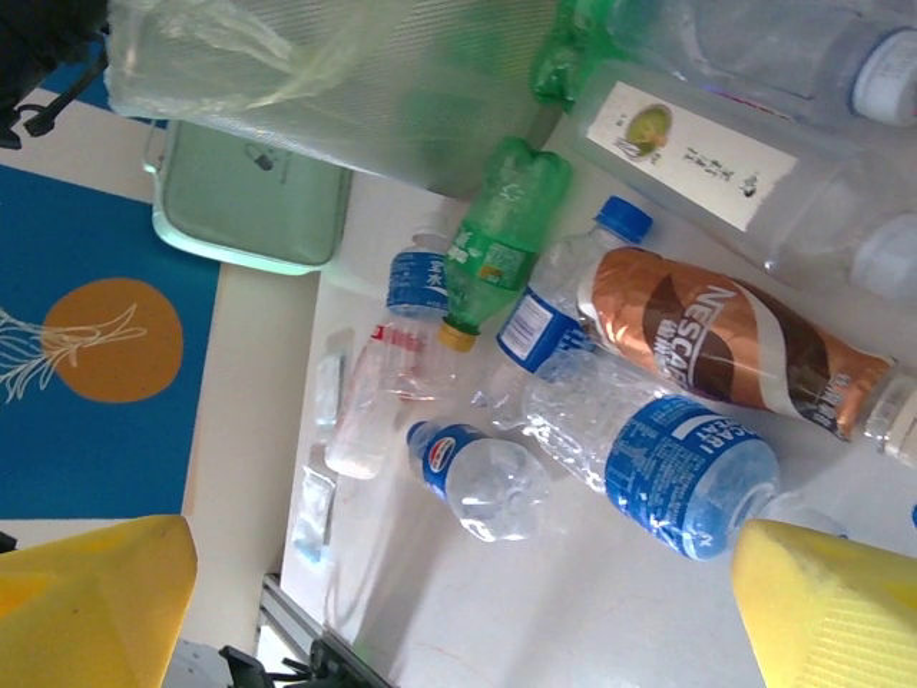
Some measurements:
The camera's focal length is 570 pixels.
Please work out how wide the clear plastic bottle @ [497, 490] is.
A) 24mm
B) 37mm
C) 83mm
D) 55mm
D)
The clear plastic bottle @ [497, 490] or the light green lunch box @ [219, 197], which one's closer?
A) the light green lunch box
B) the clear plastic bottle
B)
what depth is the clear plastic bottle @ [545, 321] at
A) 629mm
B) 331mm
B)
